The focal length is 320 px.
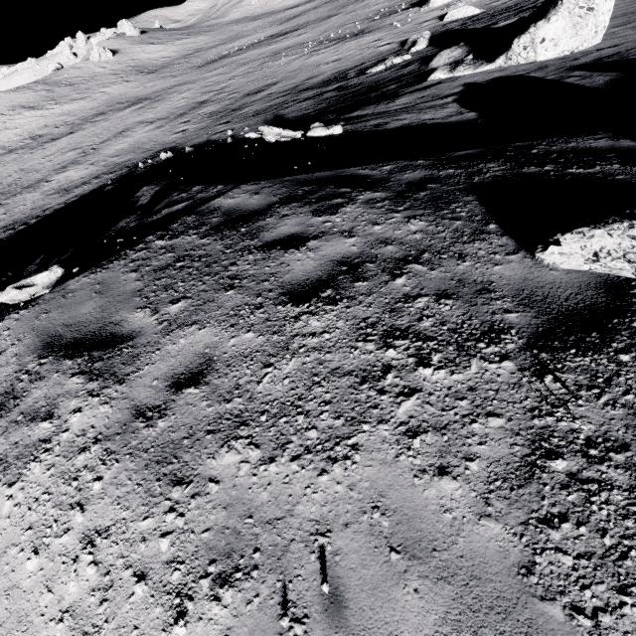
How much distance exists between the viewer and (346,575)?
65.0 inches

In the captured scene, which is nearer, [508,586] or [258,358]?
[508,586]

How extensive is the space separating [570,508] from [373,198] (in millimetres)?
3909

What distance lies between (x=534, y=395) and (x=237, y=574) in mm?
2099

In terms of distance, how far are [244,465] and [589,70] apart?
15.0 m

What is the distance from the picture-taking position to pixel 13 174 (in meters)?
33.6

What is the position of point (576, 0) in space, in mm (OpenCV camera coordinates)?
(9362, -11482, 11500)

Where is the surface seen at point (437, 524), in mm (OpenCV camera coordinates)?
(650, 1119, 1726)

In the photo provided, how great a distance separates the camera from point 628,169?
4.20 m

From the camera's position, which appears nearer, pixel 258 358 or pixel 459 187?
pixel 258 358

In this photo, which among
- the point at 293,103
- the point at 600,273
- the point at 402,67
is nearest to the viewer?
the point at 600,273

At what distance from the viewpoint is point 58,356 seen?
321 cm

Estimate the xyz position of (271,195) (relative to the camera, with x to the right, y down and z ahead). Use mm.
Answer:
(-738, -1960, 5078)

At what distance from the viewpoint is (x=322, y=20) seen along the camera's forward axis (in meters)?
50.1

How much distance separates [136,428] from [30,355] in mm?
1864

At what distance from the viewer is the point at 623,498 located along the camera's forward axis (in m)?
1.66

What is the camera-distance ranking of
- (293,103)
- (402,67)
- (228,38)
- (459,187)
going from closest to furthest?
(459,187) → (402,67) → (293,103) → (228,38)

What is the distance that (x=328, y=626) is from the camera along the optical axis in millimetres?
1536

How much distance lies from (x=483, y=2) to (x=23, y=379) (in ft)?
141

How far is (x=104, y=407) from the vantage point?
8.75 ft

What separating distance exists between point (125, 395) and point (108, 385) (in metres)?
0.25

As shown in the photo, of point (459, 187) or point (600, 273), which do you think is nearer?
point (600, 273)

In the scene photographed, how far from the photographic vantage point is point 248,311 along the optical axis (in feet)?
10.3
